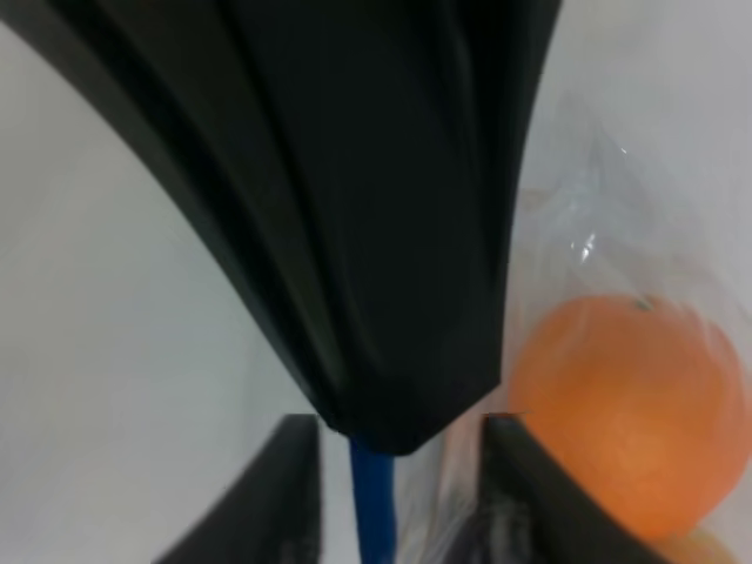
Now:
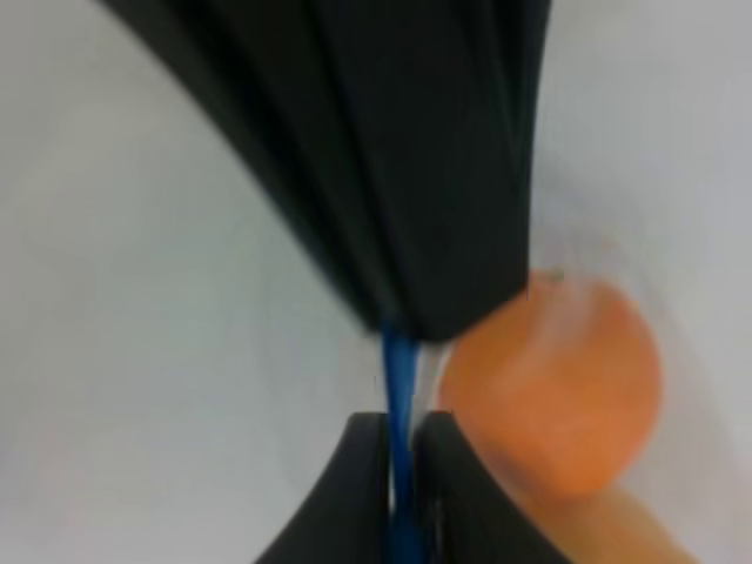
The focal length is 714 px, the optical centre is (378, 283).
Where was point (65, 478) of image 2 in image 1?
[95, 529]
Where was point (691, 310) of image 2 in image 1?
out of view
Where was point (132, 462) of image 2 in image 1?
[165, 511]
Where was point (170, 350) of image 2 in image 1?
[205, 391]
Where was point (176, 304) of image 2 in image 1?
[211, 343]
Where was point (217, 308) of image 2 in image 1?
[253, 346]
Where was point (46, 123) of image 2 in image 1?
[76, 157]
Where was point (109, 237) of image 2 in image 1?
[141, 274]
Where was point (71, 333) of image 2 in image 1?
[101, 375]
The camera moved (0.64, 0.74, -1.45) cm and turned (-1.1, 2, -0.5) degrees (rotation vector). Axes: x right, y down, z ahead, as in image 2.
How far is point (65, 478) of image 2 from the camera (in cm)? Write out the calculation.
Same point in image 1: (95, 529)
Lens distortion: small
Without the rotation = (95, 529) rotated by (1.1, -2, 0.5) degrees = (66, 515)
Shift in y = 515 − 478 = 37 px
Pixels from centre = 515 − 283 = 232 px
Depth = (focal length × move down − pixels from centre × move ahead) ÷ shift = (714 × 0.74 − 232 × (-1.45)) ÷ 37 = (528.36 − (-336.4)) ÷ 37 = 864.76 ÷ 37 = 23.4 cm
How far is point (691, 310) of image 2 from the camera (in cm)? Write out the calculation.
Same point in image 1: out of view, so can't triangulate
Estimated depth ≈ 30.2 cm
